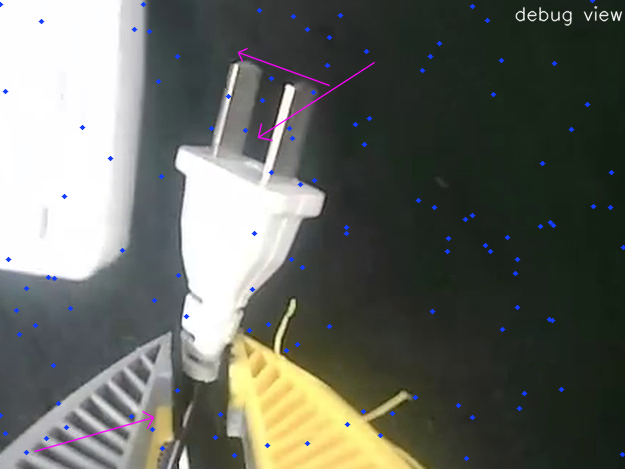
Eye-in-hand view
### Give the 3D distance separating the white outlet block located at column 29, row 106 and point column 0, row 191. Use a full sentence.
The real-world distance between the white outlet block located at column 29, row 106 and point column 0, row 191 is approximately 0.5 inches.

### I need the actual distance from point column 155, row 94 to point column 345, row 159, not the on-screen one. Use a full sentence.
Between point column 155, row 94 and point column 345, row 159, the distance is 1.4 inches.

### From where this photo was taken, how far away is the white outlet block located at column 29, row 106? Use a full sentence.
The distance from the camera to the white outlet block located at column 29, row 106 is 3.6 inches.

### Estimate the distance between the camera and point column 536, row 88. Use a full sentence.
Relative to the camera, point column 536, row 88 sits at a depth of 4.5 inches.

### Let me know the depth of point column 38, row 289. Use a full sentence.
In camera coordinates, point column 38, row 289 has a depth of 4.9 inches.

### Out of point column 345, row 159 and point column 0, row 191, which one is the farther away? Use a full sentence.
In this photo, of point column 345, row 159 and point column 0, row 191, the more distant one is point column 345, row 159.

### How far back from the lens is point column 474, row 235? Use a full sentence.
The estimated depth of point column 474, row 235 from the camera is 4.7 inches.

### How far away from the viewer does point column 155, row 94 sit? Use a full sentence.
The range from the camera to point column 155, row 94 is 4.6 inches.

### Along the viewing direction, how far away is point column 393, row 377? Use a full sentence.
The camera is separated from point column 393, row 377 by 4.9 inches.

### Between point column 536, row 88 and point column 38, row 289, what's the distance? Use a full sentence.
The estimated distance from point column 38, row 289 to point column 536, row 88 is 3.8 inches.

